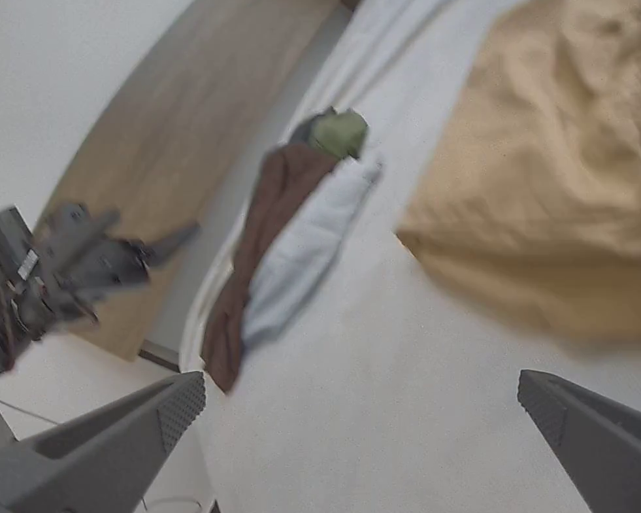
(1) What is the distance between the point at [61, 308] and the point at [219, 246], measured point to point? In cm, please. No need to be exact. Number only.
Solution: 68
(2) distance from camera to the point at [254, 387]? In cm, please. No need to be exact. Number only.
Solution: 43
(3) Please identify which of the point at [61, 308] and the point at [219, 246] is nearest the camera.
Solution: point at [61, 308]
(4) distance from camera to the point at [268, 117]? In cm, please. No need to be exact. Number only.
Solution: 98
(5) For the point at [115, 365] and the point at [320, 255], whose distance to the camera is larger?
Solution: point at [115, 365]
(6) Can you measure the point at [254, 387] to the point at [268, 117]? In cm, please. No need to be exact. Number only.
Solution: 81
